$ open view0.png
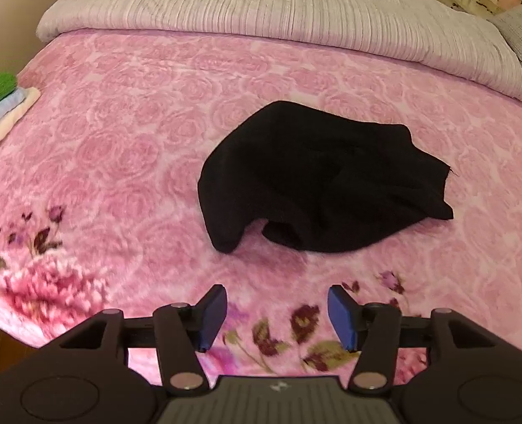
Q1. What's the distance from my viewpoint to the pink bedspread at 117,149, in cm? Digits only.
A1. 57.3

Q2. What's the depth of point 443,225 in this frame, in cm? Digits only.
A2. 51.1

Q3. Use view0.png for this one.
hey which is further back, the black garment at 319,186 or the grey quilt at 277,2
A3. grey quilt

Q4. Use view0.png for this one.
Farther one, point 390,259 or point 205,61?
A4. point 205,61

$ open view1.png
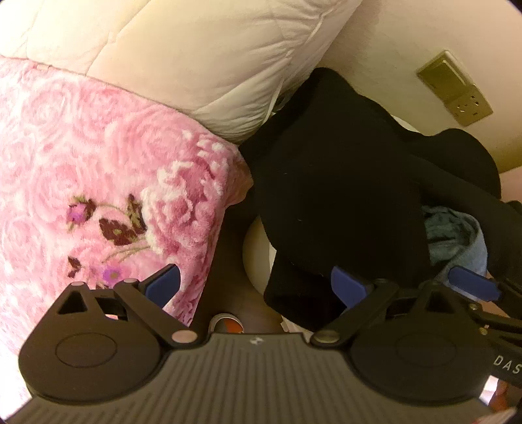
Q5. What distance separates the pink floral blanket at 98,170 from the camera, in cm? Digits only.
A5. 26.2

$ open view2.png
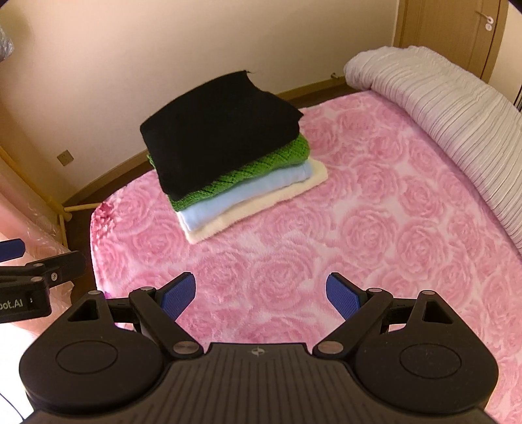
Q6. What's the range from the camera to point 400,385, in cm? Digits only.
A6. 3.9

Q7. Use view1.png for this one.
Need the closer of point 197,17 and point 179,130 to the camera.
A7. point 197,17

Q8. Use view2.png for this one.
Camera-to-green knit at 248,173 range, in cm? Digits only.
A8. 39.9

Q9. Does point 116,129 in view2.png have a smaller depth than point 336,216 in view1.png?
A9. no

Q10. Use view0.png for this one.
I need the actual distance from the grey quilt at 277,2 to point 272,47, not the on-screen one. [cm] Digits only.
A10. 17.3

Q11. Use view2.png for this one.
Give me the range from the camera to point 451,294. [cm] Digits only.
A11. 36.3

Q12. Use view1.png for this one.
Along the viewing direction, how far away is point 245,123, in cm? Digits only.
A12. 35.3

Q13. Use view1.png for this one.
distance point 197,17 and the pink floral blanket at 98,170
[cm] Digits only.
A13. 21.7

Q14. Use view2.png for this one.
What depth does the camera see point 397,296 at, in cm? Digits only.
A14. 38.4

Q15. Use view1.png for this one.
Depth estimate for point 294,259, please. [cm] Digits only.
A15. 23.6

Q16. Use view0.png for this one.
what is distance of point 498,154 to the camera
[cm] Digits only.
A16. 64.3

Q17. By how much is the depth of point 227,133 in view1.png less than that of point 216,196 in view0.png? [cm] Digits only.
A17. 10.7

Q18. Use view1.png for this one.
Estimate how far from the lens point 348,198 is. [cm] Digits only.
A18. 20.8

